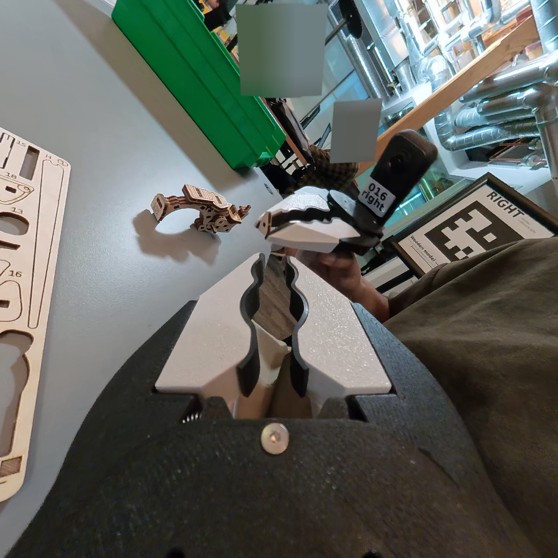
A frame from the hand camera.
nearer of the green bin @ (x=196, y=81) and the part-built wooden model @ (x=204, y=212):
The part-built wooden model
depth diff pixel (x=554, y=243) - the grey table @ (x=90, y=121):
0.07 metres
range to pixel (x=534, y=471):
0.14 metres
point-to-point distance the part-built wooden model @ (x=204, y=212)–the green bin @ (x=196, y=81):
0.30 metres
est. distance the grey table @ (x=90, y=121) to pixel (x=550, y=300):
0.42 metres
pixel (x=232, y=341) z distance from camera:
0.08 metres
